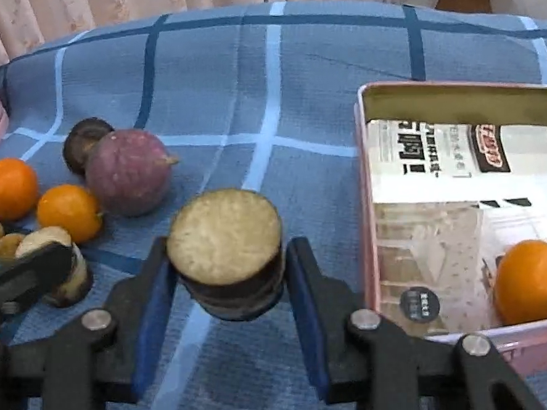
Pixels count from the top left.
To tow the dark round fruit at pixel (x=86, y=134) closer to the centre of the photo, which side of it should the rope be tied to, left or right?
Right.

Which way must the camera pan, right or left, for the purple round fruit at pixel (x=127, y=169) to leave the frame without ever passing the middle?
Right.

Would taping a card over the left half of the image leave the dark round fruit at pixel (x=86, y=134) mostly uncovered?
No.

